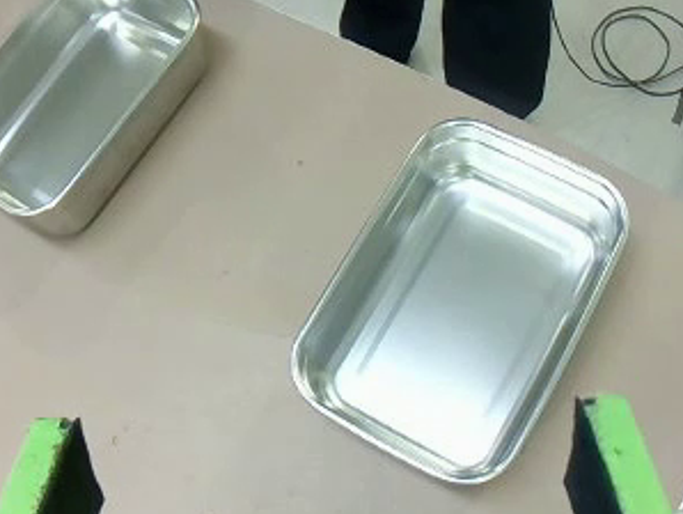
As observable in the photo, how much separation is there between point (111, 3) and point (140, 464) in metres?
0.327

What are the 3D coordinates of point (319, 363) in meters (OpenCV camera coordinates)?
(-0.012, 0.060, 0.460)

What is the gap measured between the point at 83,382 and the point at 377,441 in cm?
18.7

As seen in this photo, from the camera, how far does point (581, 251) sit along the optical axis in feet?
1.559

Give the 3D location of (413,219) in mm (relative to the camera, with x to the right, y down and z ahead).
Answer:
(43, -22, 488)

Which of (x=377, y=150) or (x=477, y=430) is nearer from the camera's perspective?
(x=477, y=430)

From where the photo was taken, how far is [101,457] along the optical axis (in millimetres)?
468

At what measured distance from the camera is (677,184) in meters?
1.426

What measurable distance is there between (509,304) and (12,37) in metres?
0.378

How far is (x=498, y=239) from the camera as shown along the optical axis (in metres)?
0.489

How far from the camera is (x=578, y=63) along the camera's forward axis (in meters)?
1.548

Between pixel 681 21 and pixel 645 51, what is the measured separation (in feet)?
0.398

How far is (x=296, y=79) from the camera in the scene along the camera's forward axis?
546 millimetres

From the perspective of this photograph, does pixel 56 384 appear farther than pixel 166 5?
No

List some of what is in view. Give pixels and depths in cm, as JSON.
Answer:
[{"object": "pan", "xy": [461, 299], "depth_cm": 47.9}]

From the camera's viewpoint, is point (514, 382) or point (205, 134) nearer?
point (514, 382)

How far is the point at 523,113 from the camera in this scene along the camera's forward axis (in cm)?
138.3

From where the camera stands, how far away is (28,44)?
0.545 m
